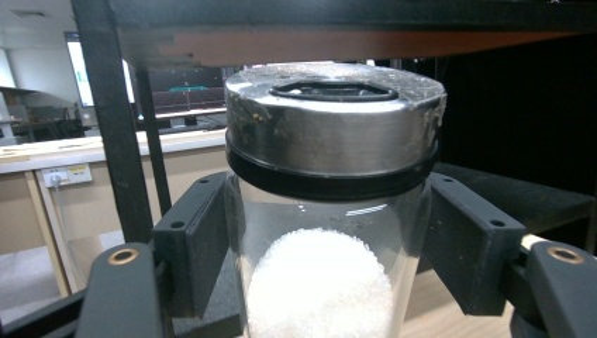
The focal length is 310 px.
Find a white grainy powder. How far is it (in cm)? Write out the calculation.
Position in the image: (320, 292)
Edge pixels: (251, 283), (389, 283)
Apparent size = 389 − 251 = 138 px
Real size ≈ 3.8 cm
Depth = focal length × real size ÷ apparent size = 310 × 3.8 ÷ 138 = 8.5 cm
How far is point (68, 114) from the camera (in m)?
4.39
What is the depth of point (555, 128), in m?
0.82
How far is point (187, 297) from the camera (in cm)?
7.5
